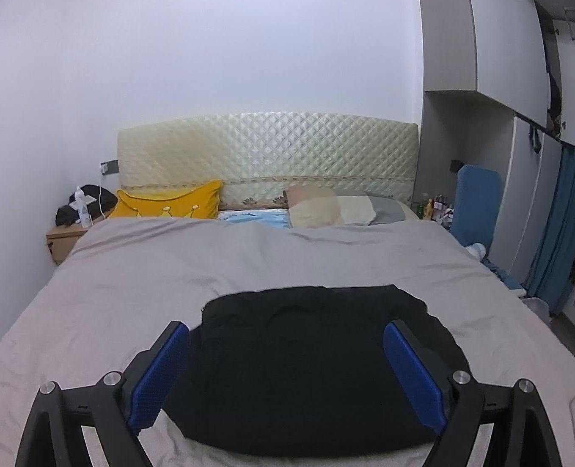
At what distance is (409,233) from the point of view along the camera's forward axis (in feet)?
3.31

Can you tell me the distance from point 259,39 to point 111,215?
120.7 centimetres

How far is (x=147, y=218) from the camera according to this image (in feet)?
3.49

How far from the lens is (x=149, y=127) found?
1197 millimetres

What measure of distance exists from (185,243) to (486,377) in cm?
104.8

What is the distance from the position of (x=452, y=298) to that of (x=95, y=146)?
1.96 meters

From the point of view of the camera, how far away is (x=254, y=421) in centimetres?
27.6

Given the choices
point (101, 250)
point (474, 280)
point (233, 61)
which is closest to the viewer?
point (474, 280)

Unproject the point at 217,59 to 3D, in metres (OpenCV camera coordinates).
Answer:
(-0.374, -0.947, 1.138)

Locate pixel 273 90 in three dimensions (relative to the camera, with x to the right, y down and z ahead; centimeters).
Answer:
(-7.3, -76.5, 124.0)

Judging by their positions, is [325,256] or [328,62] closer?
[325,256]

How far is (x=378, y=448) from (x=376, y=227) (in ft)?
2.96

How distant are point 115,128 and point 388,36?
170.1 centimetres

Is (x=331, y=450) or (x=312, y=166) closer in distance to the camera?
(x=331, y=450)

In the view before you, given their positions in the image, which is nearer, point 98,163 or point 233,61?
point 233,61

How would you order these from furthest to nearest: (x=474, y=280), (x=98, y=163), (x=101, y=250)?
(x=98, y=163), (x=101, y=250), (x=474, y=280)

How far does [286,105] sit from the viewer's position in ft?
4.19

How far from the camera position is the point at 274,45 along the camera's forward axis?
1132 millimetres

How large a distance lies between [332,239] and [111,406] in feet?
3.17

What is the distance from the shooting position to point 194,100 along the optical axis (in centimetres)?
122.3

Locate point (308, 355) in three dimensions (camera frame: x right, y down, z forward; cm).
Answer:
(3.0, 17.3, 33.9)

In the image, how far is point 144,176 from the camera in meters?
1.28

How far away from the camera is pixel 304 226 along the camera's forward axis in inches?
44.27
